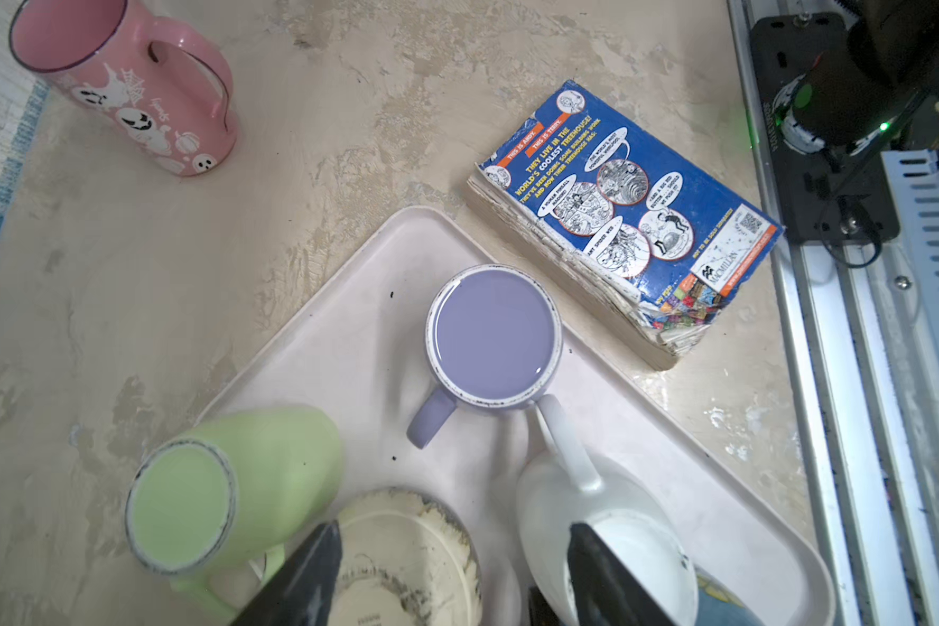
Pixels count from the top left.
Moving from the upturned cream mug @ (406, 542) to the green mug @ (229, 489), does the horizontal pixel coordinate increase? no
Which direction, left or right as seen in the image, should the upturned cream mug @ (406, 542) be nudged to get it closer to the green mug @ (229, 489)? left
